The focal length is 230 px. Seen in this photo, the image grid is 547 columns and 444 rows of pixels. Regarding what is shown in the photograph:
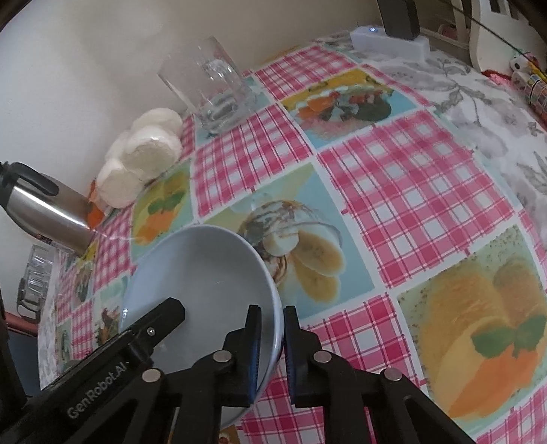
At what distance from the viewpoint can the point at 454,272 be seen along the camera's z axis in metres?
0.107

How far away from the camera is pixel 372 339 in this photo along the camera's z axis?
113 millimetres

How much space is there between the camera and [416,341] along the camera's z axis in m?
0.101

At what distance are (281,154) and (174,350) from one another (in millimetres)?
184

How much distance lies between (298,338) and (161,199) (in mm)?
250

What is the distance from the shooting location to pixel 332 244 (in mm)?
152

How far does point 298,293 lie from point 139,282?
4.31 inches

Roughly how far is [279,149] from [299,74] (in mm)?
156

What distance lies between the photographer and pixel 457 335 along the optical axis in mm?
90

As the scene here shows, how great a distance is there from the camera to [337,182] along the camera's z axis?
17.2 centimetres

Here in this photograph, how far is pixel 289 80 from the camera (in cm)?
27.8

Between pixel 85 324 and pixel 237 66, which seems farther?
pixel 237 66

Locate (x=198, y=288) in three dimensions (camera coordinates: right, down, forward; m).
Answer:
(-0.048, 0.042, 0.138)

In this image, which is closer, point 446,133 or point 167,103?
point 446,133

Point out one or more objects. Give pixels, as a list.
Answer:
- white box (388,42)

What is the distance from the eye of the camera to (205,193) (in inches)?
9.07

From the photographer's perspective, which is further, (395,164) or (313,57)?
(313,57)

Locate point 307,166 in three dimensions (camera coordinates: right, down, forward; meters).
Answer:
(0.029, -0.047, 0.190)
